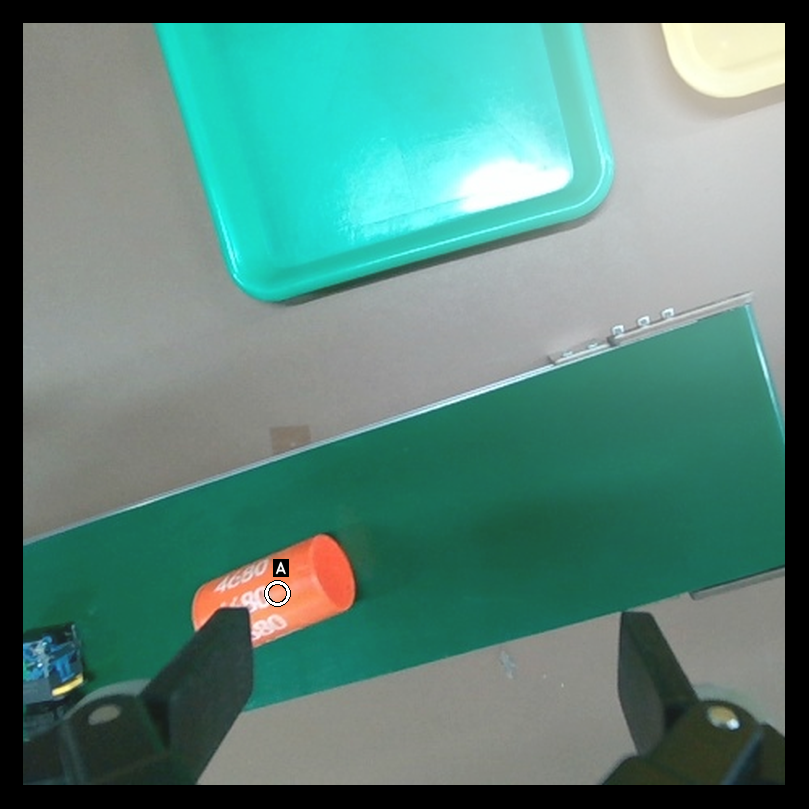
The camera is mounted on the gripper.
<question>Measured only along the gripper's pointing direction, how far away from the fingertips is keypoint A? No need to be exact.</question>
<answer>7 inches</answer>
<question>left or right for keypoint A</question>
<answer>left</answer>
